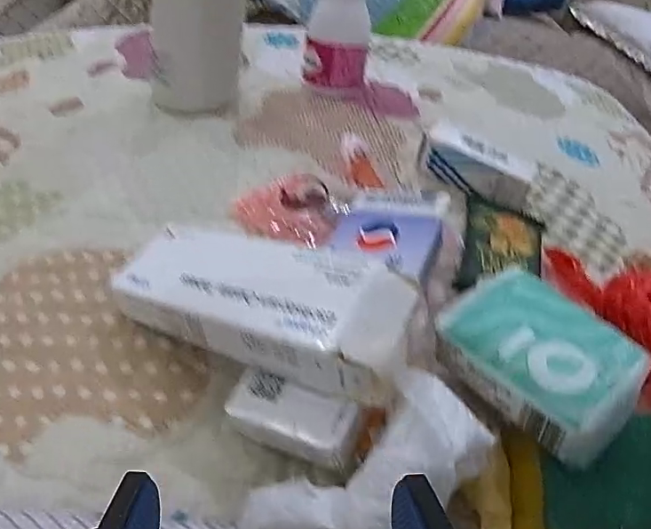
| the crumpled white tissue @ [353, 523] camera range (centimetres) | 14.2 |
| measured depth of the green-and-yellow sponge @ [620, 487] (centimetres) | 16.7 |
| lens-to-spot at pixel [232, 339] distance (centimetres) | 18.8 |
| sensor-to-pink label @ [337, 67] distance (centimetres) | 39.8 |
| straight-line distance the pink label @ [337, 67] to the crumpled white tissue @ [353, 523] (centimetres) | 33.8 |
